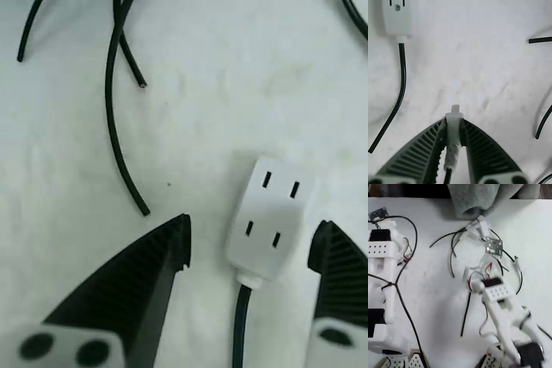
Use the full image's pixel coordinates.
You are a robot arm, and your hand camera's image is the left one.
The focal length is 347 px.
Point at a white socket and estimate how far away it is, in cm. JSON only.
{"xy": [271, 222], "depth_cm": 14.4}
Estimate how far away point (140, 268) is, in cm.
10.2
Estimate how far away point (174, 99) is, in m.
0.188
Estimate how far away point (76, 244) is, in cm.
20.3
